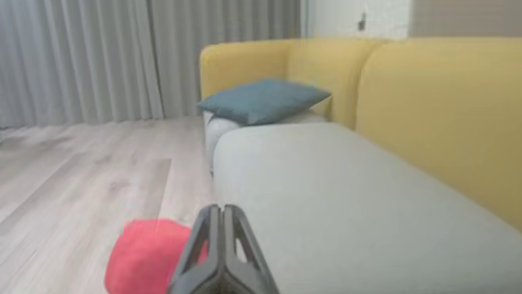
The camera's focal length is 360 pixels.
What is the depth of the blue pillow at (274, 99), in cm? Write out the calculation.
True span ~ 49.7 cm
Opposite edges: (215, 115), (317, 88)
Apparent span = sqrt((317 - 215)**2 + (115 - 88)**2) = 106 px
Distance = focal length * true span / apparent span = 360 * 49.7 / 106 = 168.8 cm
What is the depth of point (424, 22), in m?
1.553
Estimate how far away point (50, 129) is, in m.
3.525
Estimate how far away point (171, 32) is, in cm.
346.3
